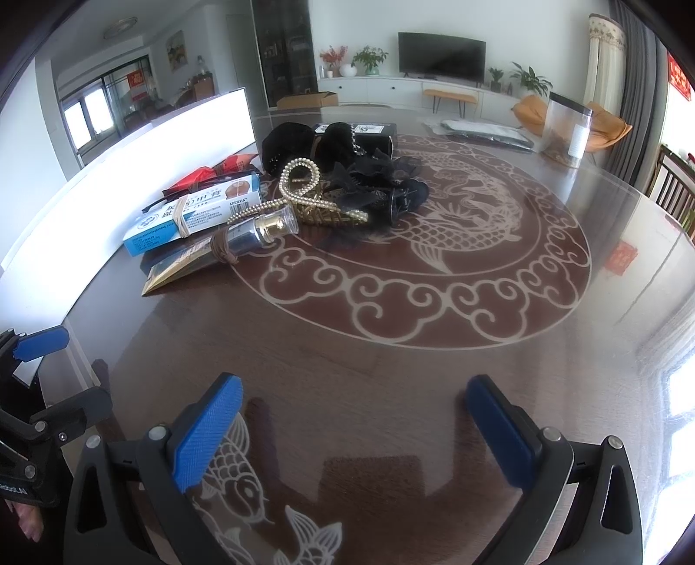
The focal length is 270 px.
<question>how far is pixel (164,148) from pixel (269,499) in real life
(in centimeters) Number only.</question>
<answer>36.6</answer>
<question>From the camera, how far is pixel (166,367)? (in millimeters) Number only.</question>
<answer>130</answer>
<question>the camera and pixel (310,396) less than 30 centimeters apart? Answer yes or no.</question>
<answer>yes</answer>
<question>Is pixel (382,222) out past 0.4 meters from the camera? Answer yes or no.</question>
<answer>no</answer>
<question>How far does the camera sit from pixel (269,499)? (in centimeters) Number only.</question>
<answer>8.8</answer>
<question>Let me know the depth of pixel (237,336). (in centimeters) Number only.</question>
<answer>14.2</answer>
